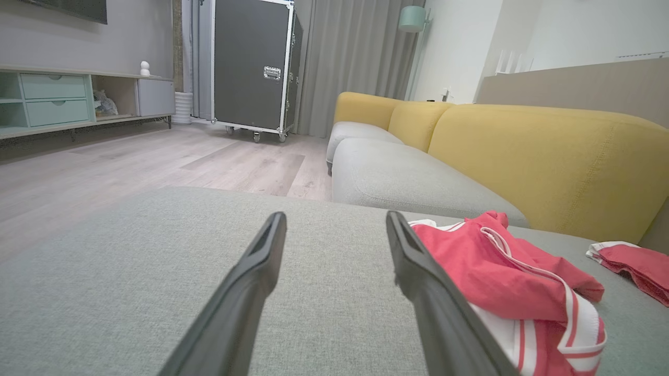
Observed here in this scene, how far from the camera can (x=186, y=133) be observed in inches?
100.14

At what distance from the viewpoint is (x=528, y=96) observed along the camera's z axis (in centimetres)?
131.7

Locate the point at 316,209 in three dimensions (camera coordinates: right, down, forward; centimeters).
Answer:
(-3.2, 1.9, 46.5)

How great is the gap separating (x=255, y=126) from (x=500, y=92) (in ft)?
6.996

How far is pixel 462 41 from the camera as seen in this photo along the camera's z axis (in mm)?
2106

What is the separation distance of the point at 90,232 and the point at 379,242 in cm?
38.3

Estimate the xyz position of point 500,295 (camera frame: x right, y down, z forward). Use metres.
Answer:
(0.155, 0.091, 0.235)

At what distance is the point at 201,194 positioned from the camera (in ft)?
1.497

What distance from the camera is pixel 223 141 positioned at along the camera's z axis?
250.6cm

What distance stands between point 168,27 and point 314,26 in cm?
172.2

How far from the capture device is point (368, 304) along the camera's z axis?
0.260 meters

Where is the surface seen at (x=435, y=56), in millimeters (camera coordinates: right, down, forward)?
(1065, -1509, 2662)

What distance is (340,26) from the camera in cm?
330.3

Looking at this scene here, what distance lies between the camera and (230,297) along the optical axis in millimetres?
64

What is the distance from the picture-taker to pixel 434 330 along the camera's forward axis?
0.212 ft

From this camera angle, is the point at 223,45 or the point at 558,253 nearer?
the point at 558,253

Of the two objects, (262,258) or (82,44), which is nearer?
(262,258)

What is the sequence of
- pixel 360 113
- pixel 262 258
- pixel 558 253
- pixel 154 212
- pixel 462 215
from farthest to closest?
pixel 360 113 → pixel 462 215 → pixel 558 253 → pixel 154 212 → pixel 262 258

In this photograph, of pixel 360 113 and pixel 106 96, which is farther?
pixel 360 113

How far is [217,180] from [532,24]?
7.588ft

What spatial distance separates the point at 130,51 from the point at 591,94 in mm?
3429

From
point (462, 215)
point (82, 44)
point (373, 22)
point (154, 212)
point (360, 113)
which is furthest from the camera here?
point (373, 22)

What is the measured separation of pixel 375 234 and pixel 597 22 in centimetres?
182.5
